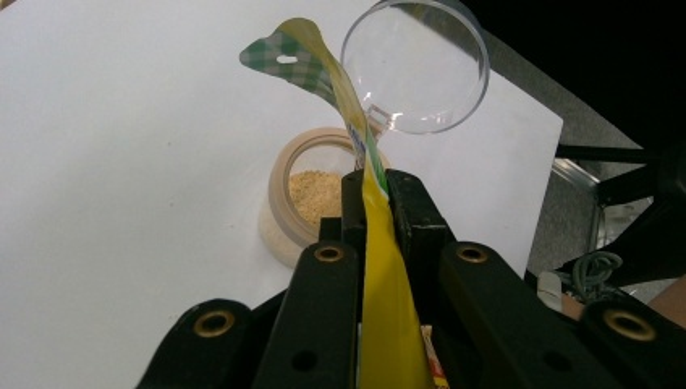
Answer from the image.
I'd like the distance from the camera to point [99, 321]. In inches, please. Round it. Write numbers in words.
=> nine inches
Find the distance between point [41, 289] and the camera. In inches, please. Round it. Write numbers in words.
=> nine inches
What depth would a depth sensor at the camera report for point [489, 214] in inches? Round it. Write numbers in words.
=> fourteen inches
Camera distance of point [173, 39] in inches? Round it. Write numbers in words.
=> twelve inches
